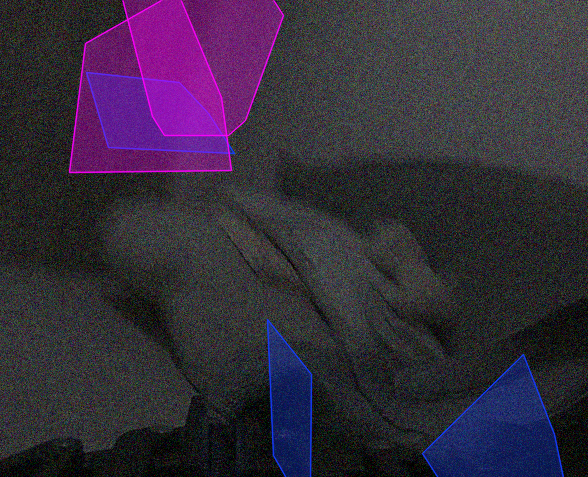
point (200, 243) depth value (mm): 983
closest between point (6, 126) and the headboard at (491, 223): headboard at (491, 223)
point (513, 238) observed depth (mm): 1069
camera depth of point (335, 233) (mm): 1095
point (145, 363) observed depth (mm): 855
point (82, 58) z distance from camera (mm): 2172
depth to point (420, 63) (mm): 1549
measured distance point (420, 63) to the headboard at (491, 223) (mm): 731
